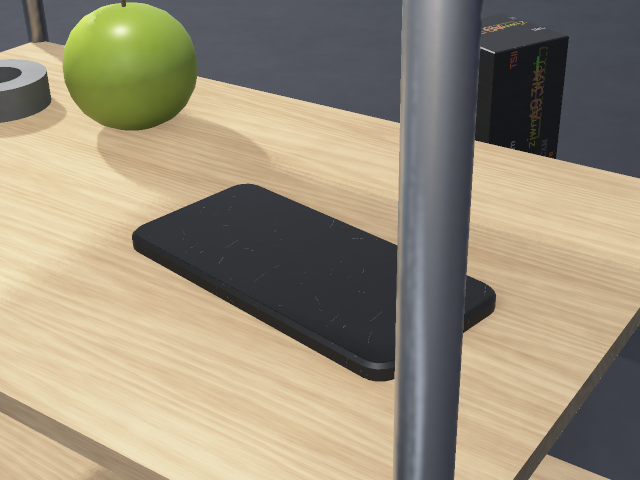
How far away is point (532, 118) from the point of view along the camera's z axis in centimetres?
71.6

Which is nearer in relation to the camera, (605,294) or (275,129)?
(605,294)

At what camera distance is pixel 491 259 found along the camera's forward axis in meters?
0.417

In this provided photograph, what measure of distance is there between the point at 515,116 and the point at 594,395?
8.10 inches

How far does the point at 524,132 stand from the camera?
717 mm

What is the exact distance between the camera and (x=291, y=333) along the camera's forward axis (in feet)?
1.197

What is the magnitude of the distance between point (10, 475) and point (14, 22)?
41.50 inches

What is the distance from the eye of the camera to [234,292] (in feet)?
1.260

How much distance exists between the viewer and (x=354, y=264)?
400 mm

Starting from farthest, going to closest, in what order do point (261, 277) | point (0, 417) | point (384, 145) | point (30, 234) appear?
1. point (0, 417)
2. point (384, 145)
3. point (30, 234)
4. point (261, 277)

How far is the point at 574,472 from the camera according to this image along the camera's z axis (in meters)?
0.579

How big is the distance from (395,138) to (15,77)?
0.243 metres

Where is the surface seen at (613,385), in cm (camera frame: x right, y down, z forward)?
(20.2, 10.0, 66.9)

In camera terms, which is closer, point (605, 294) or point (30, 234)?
point (605, 294)

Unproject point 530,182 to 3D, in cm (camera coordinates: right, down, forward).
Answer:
(10.5, -2.9, 48.3)

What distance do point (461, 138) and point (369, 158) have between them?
1.077 ft

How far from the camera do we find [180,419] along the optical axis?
1.074 feet
